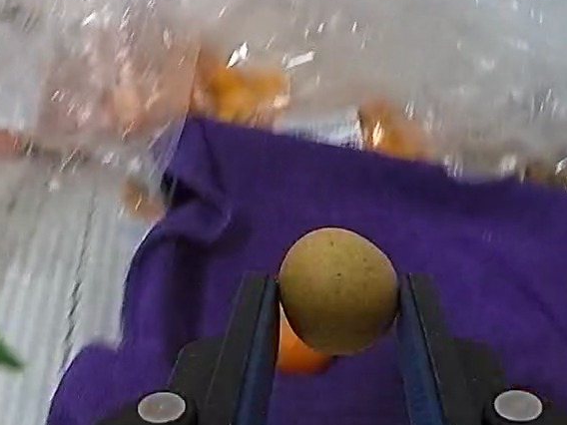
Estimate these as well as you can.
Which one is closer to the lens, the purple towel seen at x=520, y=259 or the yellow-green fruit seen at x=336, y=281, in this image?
The yellow-green fruit
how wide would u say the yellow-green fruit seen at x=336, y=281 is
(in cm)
Approx. 2.2 centimetres
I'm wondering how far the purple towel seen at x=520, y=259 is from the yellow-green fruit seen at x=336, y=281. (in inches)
Approx. 12.1 inches
